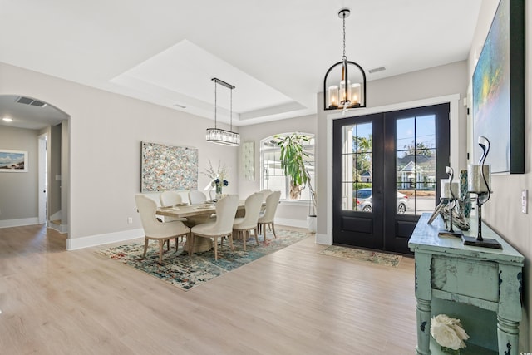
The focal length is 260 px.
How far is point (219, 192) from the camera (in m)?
4.81
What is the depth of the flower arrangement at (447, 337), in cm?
148.3
